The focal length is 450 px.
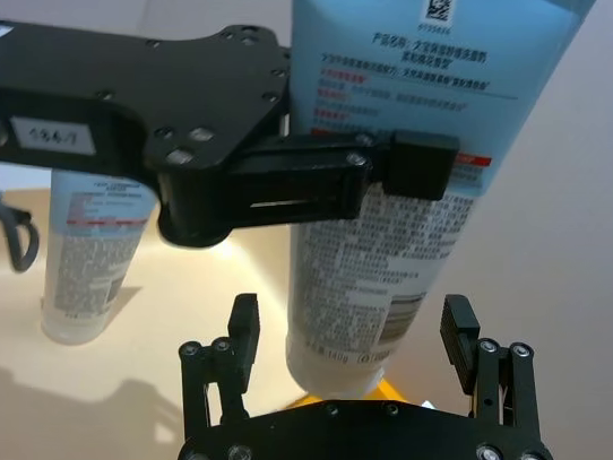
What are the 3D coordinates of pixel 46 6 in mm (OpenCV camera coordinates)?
(-320, -277, 550)

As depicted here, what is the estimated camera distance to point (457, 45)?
10.5 cm

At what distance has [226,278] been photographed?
1.606ft

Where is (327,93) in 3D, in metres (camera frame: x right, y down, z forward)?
(0.006, -0.037, 0.118)

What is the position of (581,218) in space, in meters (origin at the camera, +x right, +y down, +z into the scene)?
(0.184, -0.007, 0.288)

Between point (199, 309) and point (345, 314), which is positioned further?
point (199, 309)

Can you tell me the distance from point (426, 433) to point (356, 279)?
0.176 feet

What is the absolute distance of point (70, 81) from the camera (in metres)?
0.12

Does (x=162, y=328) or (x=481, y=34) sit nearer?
(x=481, y=34)

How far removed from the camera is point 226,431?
117mm

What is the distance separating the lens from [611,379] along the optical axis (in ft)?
0.95

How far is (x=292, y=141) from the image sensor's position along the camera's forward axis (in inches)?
4.47

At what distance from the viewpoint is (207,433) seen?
0.381ft

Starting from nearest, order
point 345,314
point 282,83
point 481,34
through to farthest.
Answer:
point 481,34
point 282,83
point 345,314

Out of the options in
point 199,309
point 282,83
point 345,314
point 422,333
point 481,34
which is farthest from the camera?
point 199,309

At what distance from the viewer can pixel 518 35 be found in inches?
3.99

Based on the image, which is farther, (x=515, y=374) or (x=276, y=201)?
(x=515, y=374)

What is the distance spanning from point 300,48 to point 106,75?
0.05 m

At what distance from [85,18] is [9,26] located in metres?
0.55

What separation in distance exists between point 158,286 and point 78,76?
34.8 cm

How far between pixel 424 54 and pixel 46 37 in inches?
4.36

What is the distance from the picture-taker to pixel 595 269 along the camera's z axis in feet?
0.94

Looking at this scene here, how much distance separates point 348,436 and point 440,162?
7.4 cm
